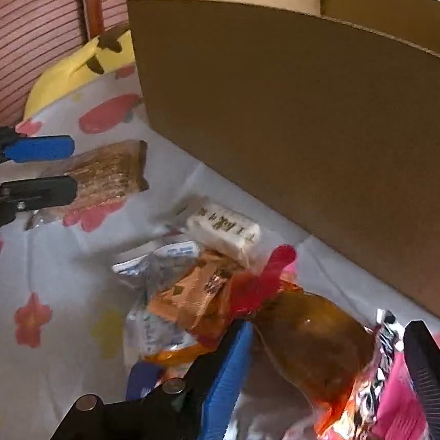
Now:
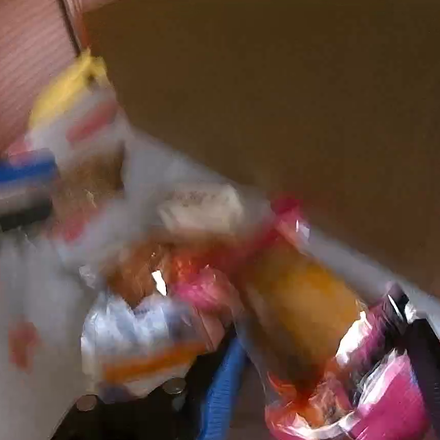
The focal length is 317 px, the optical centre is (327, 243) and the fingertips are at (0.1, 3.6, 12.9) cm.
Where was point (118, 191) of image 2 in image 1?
[141, 190]
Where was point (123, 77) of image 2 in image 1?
[149, 80]
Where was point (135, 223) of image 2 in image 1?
[159, 225]
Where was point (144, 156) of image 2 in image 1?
[164, 160]
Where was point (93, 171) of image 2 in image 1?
[119, 167]
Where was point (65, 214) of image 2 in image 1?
[85, 204]
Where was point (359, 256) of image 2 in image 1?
[359, 271]
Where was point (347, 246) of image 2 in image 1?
[349, 262]
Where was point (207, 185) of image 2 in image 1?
[237, 214]
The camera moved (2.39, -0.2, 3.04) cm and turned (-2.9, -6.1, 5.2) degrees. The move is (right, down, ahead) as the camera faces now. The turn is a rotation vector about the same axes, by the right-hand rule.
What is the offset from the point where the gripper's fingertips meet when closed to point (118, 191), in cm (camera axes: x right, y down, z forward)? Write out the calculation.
Same point in image 1: (141, 190)
Lens distortion: too large to triangulate
Estimated depth ≈ 17.7 cm
Right of the camera ≈ -14.1 cm
Down from the camera ≈ -3.5 cm
Offset = (right, down, depth) - fingertips = (-14.1, -3.5, 17.7) - (0.1, 3.6, 12.9) = (-14.2, -7.1, 4.8) cm
Between the fingers? no
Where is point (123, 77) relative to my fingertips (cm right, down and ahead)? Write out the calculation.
Same point in image 1: (149, 80)
Lens distortion: too large to triangulate
Estimated depth ≈ 14.9 cm
Right of the camera ≈ -13.0 cm
Down from the camera ≈ -10.6 cm
Offset = (right, down, depth) - fingertips = (-13.0, -10.6, 14.9) - (0.1, 3.6, 12.9) = (-13.1, -14.2, 2.0) cm
Between the fingers? no
